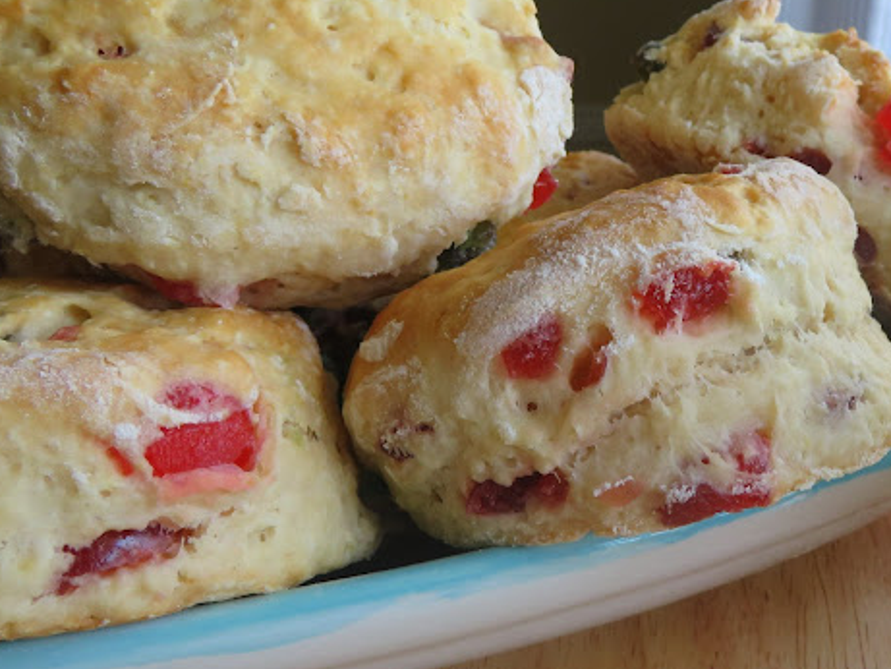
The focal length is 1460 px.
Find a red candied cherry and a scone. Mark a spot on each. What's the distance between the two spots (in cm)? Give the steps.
Red candied cherry: pixel (120, 552), depth ≈ 15.8 cm
Scone: pixel (634, 366), depth ≈ 16.6 cm
Difference in the image plane ≈ 6.0 cm
Depth difference = 16.6 - 15.8 = 0.8 cm
Distance = √(difference in the image plane² + depth difference²) = √(6.0² + 0.8²) = 6.1 cm
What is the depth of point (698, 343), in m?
0.169
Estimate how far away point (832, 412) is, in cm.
17.4
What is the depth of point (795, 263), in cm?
17.7
